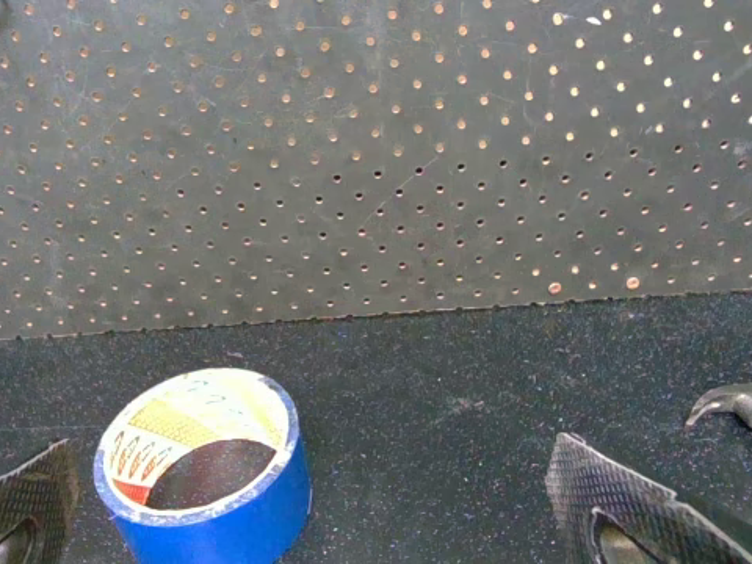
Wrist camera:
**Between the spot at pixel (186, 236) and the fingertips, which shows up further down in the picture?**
the fingertips

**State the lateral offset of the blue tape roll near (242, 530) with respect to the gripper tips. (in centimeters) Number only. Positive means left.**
3

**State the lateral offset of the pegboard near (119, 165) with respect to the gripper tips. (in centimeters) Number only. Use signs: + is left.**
13

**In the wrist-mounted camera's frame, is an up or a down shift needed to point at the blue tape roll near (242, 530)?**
down

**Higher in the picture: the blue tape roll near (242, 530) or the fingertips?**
the fingertips

